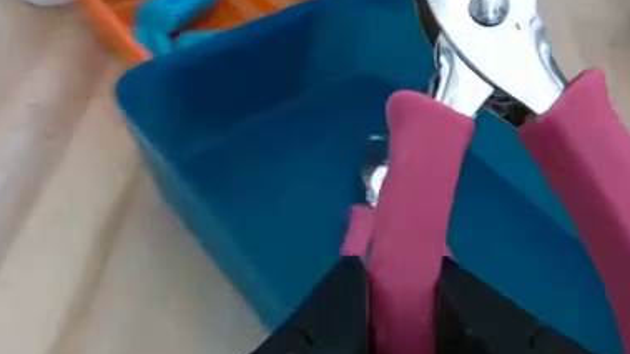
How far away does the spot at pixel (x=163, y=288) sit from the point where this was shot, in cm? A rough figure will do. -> 26 cm.
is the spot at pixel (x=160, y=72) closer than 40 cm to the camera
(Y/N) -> Y.
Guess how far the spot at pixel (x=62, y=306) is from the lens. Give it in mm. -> 253 mm.
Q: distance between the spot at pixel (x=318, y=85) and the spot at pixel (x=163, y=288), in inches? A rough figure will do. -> 6 in.
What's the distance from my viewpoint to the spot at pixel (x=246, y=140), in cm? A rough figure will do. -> 32 cm.
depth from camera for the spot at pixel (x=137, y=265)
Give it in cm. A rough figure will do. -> 27 cm.
